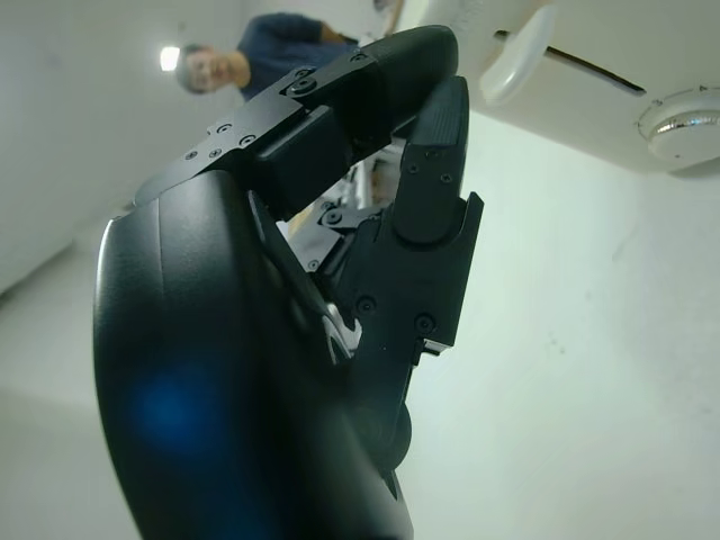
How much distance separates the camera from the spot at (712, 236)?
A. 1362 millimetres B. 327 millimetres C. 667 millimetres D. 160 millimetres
D. 160 millimetres
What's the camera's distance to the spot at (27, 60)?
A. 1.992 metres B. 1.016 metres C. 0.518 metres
A. 1.992 metres
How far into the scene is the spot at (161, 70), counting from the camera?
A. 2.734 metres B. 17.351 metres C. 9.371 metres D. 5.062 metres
A. 2.734 metres
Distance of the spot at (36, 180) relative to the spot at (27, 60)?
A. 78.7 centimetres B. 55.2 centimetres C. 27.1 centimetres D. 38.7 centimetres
A. 78.7 centimetres
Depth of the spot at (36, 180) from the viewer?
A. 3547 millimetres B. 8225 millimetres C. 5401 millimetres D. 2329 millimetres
D. 2329 millimetres
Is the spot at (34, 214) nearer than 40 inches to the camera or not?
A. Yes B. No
B. No
